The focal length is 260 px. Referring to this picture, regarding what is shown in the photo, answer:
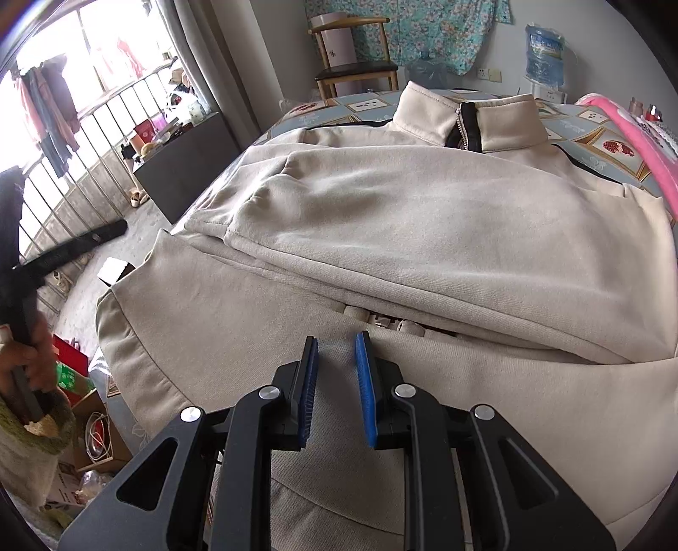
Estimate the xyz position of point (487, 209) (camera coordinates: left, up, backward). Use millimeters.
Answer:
(-105, 49, -153)

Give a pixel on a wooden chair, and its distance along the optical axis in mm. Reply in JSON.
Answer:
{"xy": [356, 63], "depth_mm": 1089}

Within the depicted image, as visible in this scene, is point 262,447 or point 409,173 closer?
point 262,447

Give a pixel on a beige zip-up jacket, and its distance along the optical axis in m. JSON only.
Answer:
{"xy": [423, 211], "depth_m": 0.168}

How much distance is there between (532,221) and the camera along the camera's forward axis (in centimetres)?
13.6

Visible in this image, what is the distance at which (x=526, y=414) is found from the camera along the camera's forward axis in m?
0.08

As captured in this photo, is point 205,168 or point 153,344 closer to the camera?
point 153,344

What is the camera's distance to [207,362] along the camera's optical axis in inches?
5.33

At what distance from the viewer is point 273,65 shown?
111.5cm

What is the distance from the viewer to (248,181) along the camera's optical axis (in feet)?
0.79

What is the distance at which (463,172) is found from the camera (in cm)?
18.1

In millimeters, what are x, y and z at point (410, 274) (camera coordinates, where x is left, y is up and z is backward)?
(-37, 3, -125)

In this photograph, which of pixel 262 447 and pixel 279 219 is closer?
pixel 262 447

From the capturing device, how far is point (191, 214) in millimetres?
218

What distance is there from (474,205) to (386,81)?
1771mm

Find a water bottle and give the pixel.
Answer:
[544,55]

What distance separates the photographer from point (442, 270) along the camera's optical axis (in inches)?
4.94

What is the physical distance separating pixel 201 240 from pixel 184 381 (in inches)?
4.85

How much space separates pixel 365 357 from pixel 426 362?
0.106 feet

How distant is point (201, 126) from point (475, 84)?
170.4 centimetres

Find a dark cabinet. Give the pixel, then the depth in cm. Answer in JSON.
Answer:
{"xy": [186, 169], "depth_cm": 113.2}
